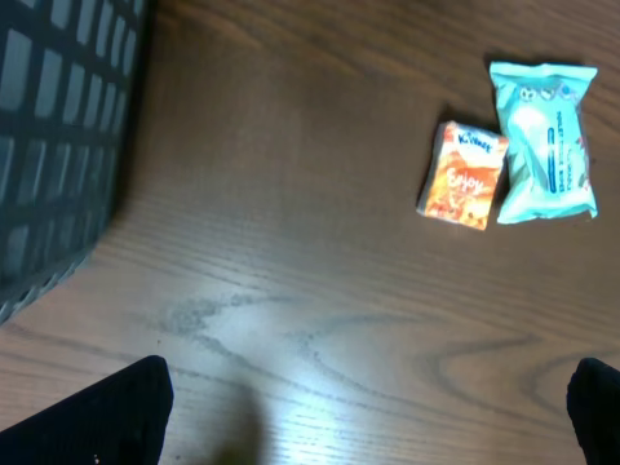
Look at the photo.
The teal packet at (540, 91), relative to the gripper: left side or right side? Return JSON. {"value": "right"}
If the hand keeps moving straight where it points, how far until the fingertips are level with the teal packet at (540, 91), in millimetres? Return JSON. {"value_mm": 255}
